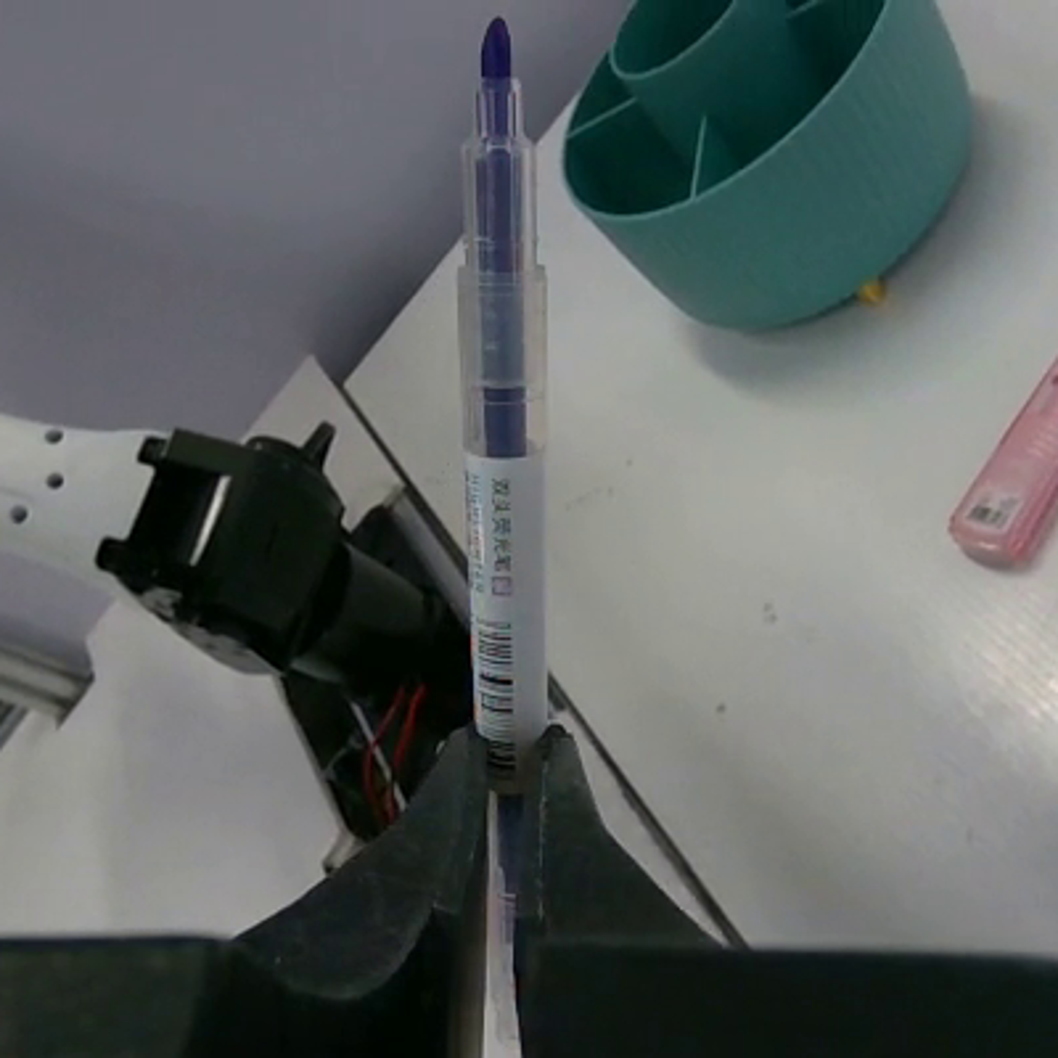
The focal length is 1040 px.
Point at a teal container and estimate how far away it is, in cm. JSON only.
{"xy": [718, 91], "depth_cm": 37.2}
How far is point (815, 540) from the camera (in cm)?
39.0
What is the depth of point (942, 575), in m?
0.351
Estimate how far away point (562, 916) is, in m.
0.082
